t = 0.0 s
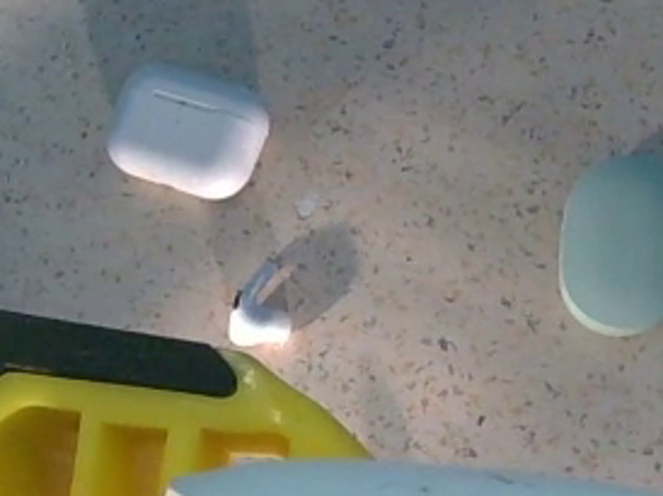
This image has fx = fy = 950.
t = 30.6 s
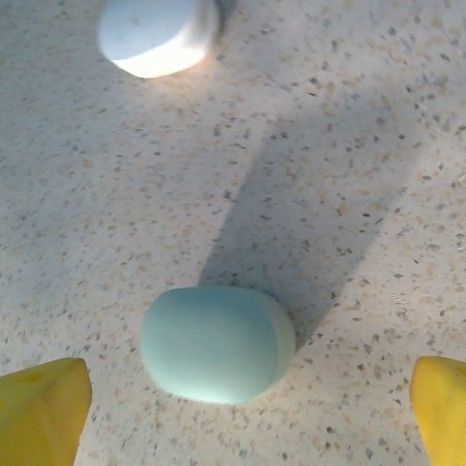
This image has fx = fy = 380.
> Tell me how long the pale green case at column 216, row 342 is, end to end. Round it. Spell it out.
six centimetres
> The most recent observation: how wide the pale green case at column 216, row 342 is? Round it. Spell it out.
four centimetres
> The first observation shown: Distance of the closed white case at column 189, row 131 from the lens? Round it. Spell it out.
thirty-five centimetres
